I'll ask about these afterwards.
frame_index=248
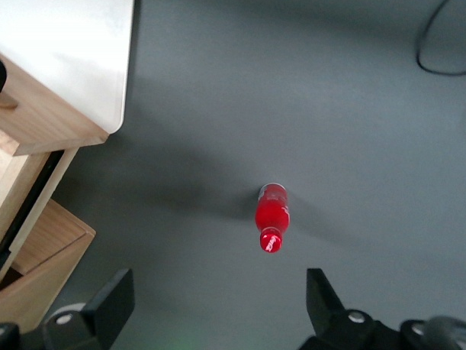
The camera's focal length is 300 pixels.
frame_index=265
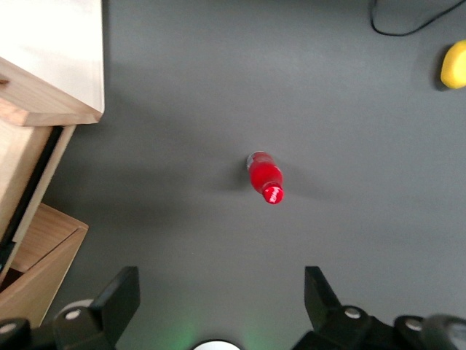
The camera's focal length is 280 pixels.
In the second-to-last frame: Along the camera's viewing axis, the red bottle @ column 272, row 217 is 0.414 meters out.
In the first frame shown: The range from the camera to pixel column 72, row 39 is 0.527 meters.
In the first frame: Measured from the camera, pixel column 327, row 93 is 0.496 meters away.
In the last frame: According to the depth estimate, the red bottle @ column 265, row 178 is 0.420 meters from the camera.
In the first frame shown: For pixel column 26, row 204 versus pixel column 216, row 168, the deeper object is pixel column 216, row 168.
